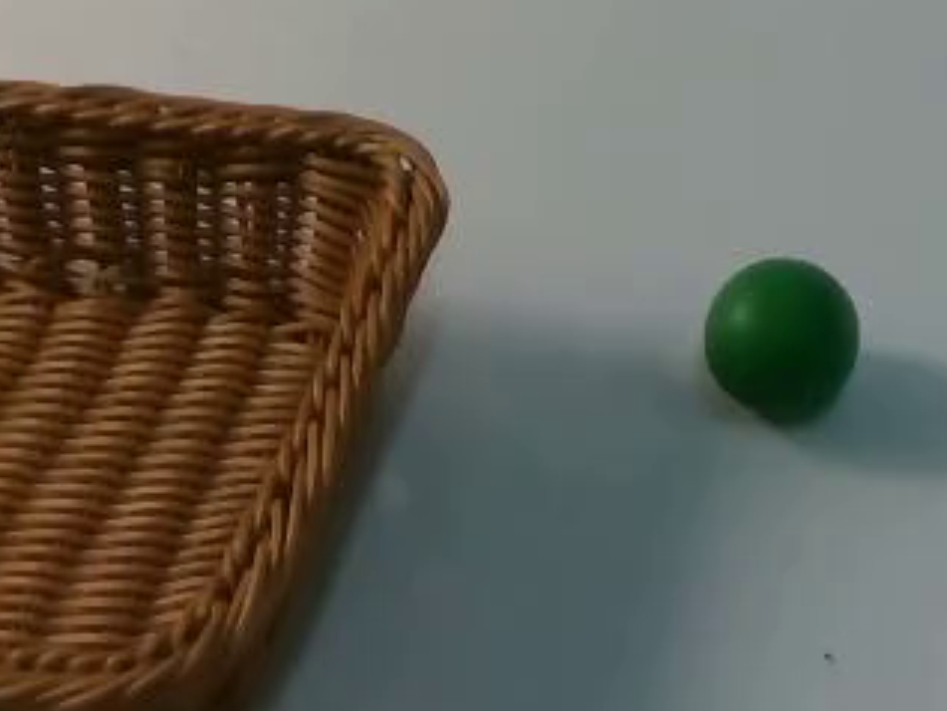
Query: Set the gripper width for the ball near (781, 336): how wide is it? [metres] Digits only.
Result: 0.04
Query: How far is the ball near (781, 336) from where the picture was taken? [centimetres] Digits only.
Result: 50
